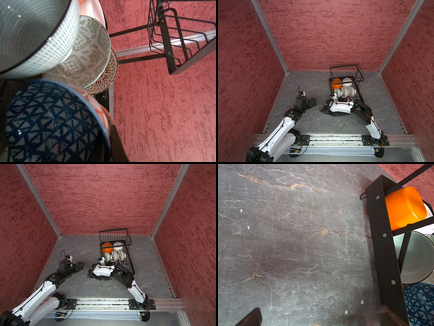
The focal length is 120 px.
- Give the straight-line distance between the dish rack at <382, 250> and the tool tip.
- 8.9 inches
